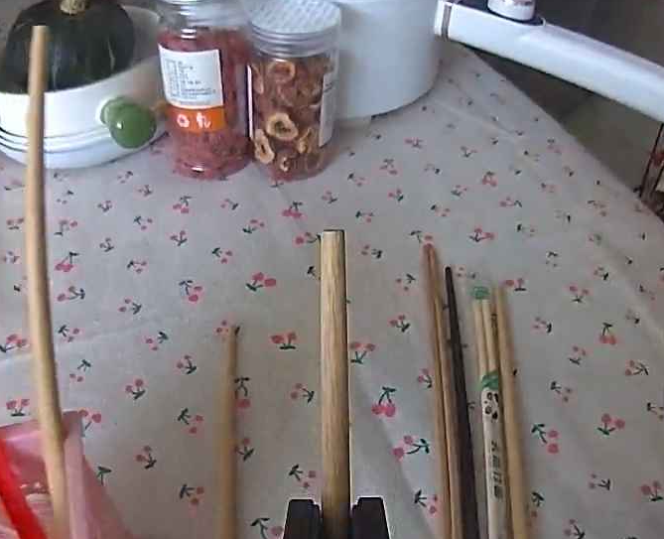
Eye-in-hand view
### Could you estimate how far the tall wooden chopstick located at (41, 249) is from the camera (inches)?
6.2 inches

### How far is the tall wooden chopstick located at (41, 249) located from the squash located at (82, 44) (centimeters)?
30.2 centimeters

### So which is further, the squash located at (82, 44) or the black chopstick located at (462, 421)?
The squash

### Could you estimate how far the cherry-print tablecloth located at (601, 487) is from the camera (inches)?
10.9 inches

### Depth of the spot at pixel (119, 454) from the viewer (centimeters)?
27.9 centimeters

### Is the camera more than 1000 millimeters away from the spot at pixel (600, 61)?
No

